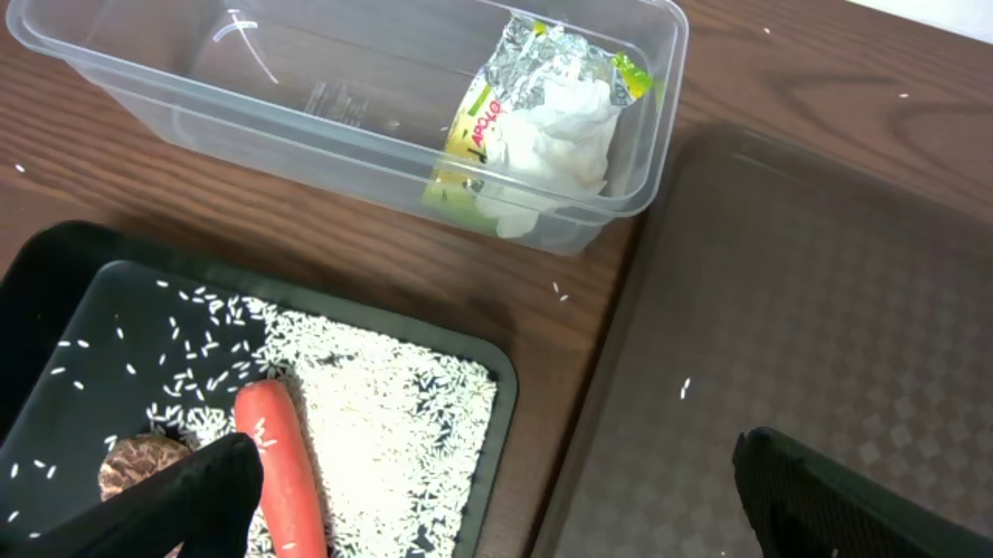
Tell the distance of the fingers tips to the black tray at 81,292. 31.3 cm
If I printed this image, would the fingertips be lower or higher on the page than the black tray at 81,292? lower
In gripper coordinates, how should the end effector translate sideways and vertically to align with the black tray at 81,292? left: 24.4 cm, down: 6.2 cm
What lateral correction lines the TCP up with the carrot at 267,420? left: 11.8 cm
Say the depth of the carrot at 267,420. 25.6 cm
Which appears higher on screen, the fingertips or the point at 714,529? the fingertips
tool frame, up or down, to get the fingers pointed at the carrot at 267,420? down
